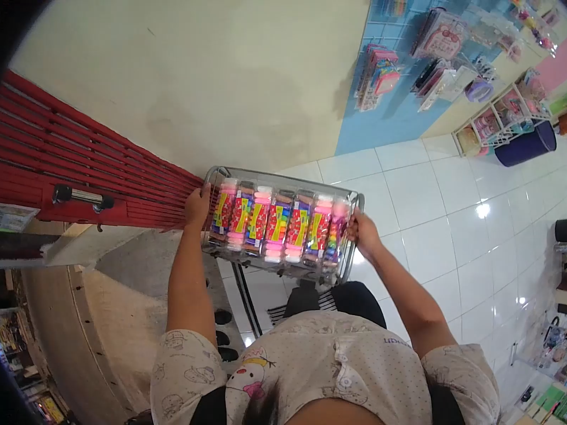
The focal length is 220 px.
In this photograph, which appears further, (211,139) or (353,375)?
(211,139)

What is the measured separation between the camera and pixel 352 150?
1301 mm

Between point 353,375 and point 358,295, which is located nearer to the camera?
point 353,375

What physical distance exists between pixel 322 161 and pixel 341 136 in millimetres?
309

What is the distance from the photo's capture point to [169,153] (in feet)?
2.511

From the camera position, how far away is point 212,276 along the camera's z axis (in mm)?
1375

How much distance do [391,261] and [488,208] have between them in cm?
162.1

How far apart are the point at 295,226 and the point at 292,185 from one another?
117mm

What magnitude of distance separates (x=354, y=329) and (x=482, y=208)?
5.652ft

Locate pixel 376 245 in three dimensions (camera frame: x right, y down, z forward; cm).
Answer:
(20.7, 7.4, 45.5)

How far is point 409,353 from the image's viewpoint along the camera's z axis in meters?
0.198

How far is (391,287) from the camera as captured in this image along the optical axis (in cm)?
39.7

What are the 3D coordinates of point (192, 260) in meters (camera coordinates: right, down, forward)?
(-0.186, 0.094, 0.406)

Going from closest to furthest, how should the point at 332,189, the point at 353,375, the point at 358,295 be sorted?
the point at 353,375, the point at 332,189, the point at 358,295

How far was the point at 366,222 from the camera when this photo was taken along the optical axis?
49.2 centimetres

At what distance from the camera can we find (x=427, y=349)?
0.272 metres

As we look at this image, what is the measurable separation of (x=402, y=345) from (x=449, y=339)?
15.0 cm

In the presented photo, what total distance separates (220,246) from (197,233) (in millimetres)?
158

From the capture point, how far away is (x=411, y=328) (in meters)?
0.321

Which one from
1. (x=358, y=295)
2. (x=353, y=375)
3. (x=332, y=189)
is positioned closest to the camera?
(x=353, y=375)

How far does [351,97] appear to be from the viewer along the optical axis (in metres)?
0.704

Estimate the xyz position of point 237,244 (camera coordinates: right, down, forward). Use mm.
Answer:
(-137, 93, 625)
